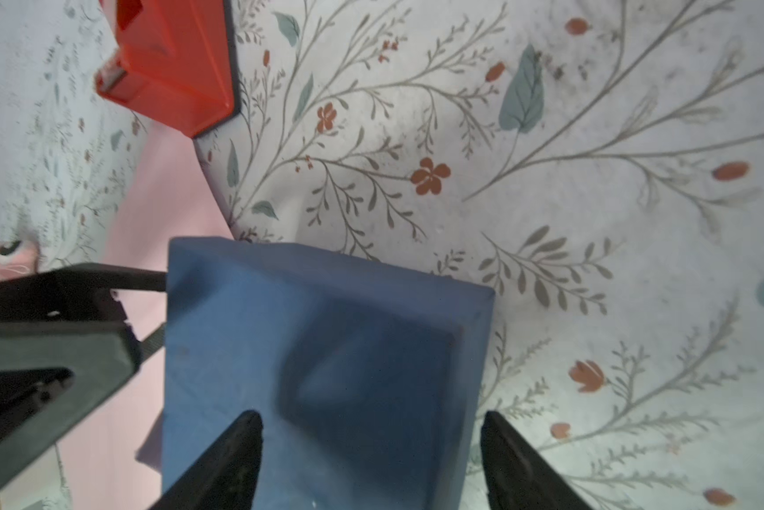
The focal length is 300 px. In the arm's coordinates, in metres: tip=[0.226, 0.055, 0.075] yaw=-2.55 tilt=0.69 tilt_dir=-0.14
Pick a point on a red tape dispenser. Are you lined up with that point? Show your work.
Red tape dispenser: pixel (168, 74)
Spot straight below the gripper: (369, 428)
Offset right in the image ≈ -0.148 m
Offset up in the image ≈ 0.151 m
Image right, in the arm's axes = (cos(yaw), sin(yaw)) = (cos(-2.55), sin(-2.55)) = (-0.830, -0.558)
Image up, in the arm's axes = (-sin(yaw), cos(yaw)) = (0.558, -0.830)
Move = offset right · image right + offset up · image up = -0.148 · (-0.830, -0.558) + 0.151 · (0.558, -0.830) = (0.207, -0.043) m
New position = tip + move = (0.226, 0.055) + (0.207, -0.043) = (0.433, 0.012) m
Length of the move = √(0.207² + (-0.043)²) = 0.211 m
Lined up (within 0.02 m)? 0.211 ≥ 0.02, so no
